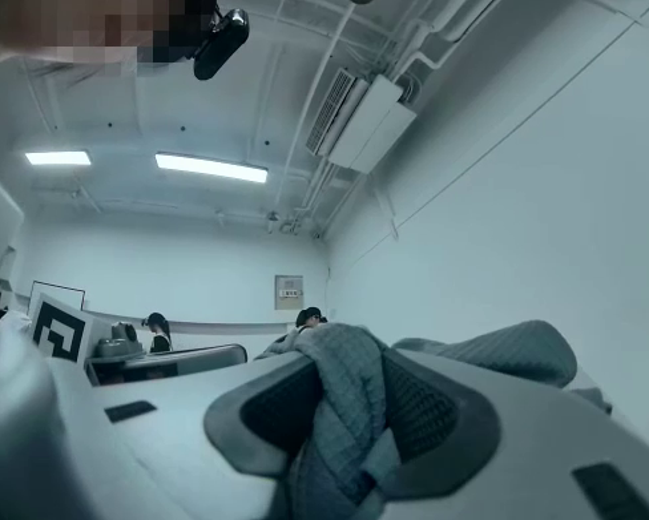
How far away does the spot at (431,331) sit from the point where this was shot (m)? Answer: 1.479 m
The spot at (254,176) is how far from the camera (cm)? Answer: 210.4 cm
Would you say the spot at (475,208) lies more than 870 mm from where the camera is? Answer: Yes
